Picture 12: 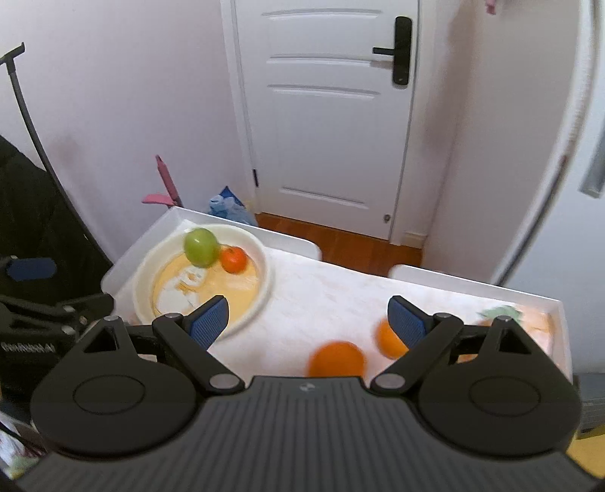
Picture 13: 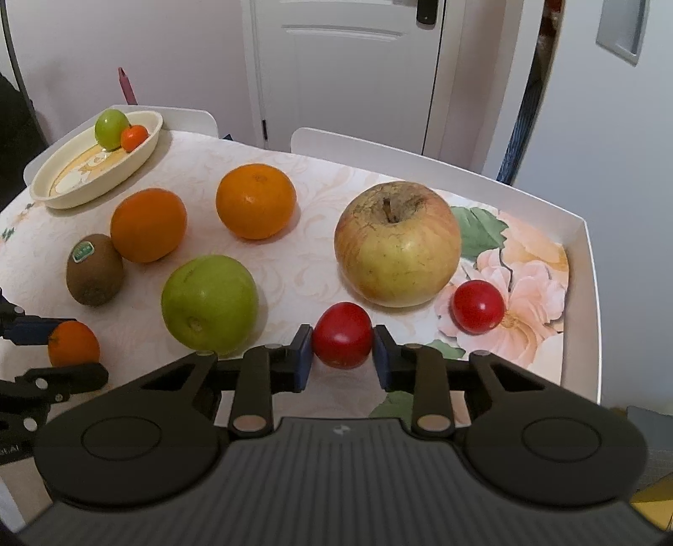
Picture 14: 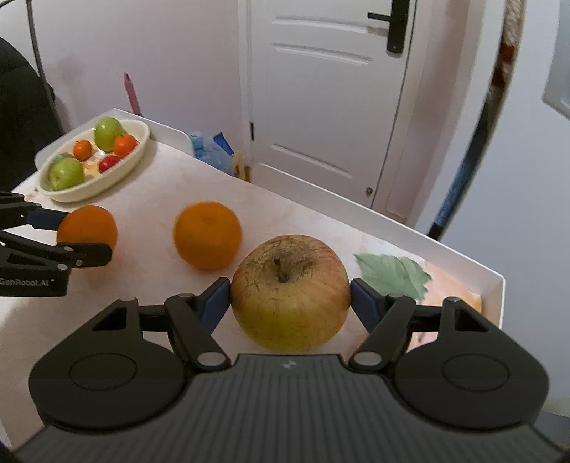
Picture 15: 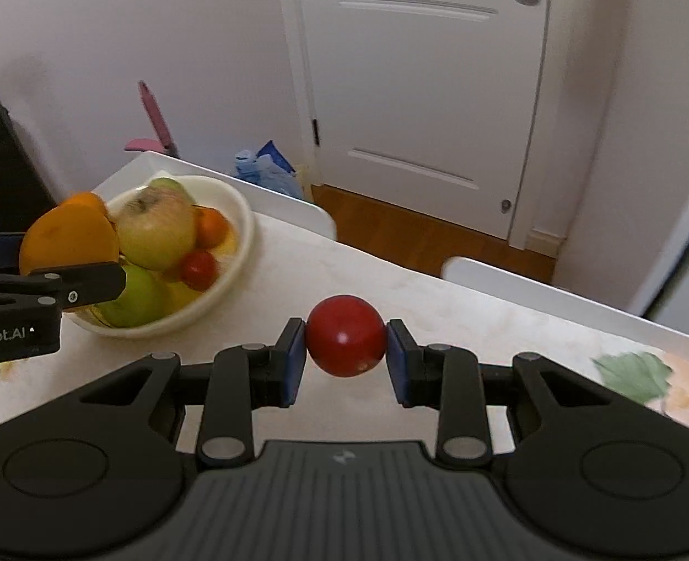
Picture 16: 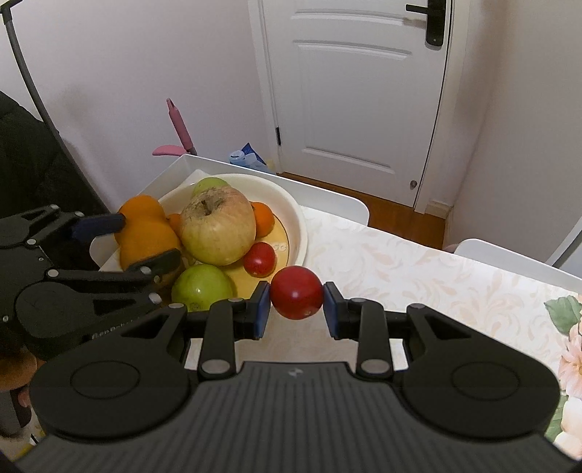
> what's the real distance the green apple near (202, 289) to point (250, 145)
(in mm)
1199 mm
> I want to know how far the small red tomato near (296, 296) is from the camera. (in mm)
134 mm
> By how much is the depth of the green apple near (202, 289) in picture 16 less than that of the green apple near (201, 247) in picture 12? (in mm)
171 mm
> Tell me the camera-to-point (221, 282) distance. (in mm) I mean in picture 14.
127 mm
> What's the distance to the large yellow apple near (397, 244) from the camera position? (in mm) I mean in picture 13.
149 mm
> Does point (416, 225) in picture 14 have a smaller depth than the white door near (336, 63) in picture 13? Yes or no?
Yes
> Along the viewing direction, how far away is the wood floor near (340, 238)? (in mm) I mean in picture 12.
1528 mm
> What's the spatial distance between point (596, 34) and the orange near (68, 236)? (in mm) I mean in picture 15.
1092 mm
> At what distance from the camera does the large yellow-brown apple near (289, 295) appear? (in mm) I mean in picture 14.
115 mm
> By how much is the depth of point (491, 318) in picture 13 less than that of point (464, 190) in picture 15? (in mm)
1149 mm
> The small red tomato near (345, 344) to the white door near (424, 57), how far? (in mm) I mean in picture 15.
1133 mm
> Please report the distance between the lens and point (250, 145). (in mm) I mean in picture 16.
1308 mm
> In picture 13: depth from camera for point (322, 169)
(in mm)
279 mm
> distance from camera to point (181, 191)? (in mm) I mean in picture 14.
291 mm
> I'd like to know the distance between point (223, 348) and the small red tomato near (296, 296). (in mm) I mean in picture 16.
71 mm
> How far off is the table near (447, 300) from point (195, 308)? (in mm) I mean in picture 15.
196 mm
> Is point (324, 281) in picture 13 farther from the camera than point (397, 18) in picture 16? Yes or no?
No
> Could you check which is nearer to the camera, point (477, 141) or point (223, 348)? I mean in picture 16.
Point (223, 348)
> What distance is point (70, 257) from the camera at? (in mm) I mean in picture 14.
130 mm
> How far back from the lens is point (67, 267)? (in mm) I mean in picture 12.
515 mm
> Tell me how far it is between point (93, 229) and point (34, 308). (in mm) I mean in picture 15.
80 mm
